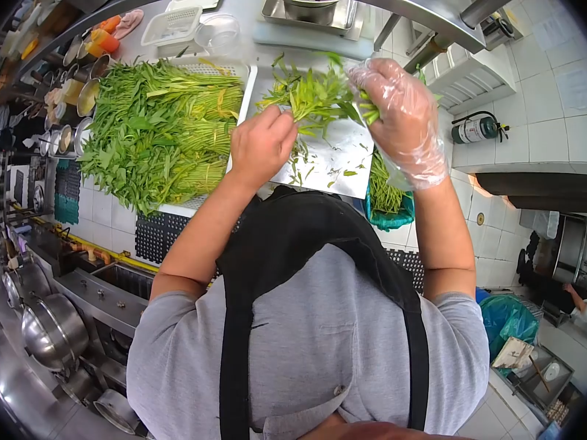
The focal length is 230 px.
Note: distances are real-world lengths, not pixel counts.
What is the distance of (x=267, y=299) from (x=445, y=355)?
0.703ft

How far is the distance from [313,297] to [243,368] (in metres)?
0.108

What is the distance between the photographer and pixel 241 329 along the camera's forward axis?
198mm

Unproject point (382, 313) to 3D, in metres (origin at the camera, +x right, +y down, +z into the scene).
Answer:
(0.100, 0.105, 0.224)

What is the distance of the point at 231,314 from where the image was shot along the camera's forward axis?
0.212 m

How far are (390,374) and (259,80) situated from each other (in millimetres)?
746

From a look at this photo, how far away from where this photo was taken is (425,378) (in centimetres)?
15.7

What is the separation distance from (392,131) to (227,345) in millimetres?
277

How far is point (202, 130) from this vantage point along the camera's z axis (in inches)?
20.61

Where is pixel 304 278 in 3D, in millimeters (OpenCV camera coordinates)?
(13, 68, 258)

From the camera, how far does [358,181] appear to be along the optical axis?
62.9 cm

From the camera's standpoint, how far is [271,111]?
1.008 ft

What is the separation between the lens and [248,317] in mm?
209

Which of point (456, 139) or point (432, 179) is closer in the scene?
point (432, 179)

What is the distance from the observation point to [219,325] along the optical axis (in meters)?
0.206

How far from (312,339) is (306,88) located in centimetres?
38.0

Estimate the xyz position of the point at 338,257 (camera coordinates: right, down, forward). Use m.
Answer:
(0.060, 0.049, 0.291)

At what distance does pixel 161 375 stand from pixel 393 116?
34.4 centimetres

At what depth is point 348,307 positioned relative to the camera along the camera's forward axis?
224mm

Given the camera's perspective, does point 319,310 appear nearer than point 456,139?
Yes
